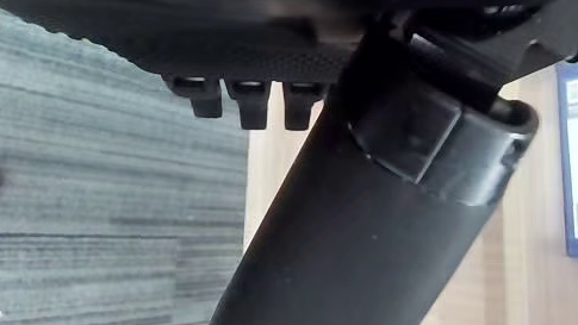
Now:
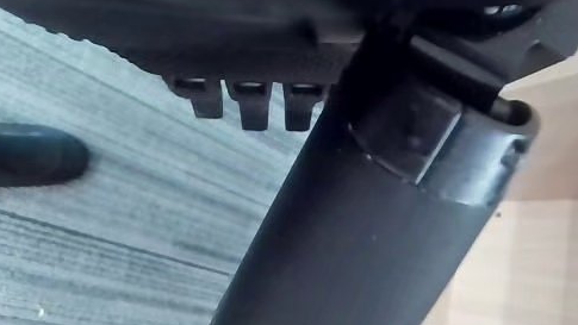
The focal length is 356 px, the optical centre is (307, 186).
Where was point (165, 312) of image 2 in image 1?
[123, 284]
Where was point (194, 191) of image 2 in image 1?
[117, 167]
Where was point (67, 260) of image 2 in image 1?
[7, 261]
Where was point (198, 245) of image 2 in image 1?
[138, 218]
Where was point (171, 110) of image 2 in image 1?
[65, 92]
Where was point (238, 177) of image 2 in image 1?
[160, 144]
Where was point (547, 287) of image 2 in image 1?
hidden
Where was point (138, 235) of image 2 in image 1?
[72, 222]
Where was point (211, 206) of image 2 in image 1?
[140, 178]
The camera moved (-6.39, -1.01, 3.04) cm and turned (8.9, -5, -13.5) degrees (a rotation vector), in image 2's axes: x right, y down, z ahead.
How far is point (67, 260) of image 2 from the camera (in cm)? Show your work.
Match in image 1: (7, 261)
Lens distortion: small
With the camera's turn undone = (7, 261) rotated by (-8.9, 5, 13.5) degrees = (34, 246)
Disparity in x = 34 - 67 = -33 px
Pixels from centre = 34 - 307 = -273 px
Depth = (focal length * move right - pixels from centre * move ahead) / disparity = (356 * (-6.39) - (-273) * 3.04) / (-33) = (-2274.84 - (-829.92)) / (-33) = -1444.92 / (-33) = 43.8 cm
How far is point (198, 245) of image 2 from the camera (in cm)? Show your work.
Match in image 1: (138, 218)
Lens distortion: small
With the camera's turn undone = (138, 218) rotated by (-8.9, 5, 13.5) degrees = (163, 236)
Disparity in x = 163 - 198 = -35 px
Pixels from centre = 163 - 307 = -144 px
Depth = (focal length * move right - pixels from centre * move ahead) / disparity = (356 * (-6.39) - (-144) * 3.04) / (-35) = (-2274.84 - (-437.76)) / (-35) = -1837.08 / (-35) = 52.5 cm
